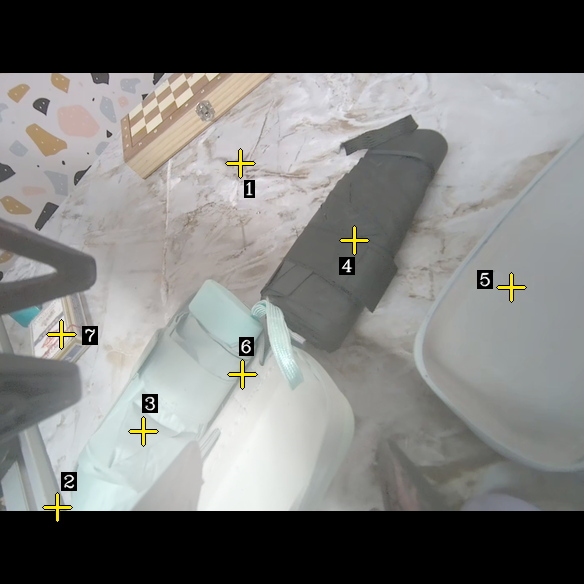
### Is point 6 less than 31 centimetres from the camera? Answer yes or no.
yes

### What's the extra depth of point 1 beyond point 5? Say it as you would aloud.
fifteen centimetres

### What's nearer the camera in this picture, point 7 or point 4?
point 4

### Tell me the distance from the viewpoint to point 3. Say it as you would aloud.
sixteen centimetres

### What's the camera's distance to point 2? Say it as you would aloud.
twenty-three centimetres

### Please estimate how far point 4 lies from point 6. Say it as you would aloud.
eleven centimetres

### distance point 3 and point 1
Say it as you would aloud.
twenty-six centimetres

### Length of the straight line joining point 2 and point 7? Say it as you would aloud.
fifteen centimetres

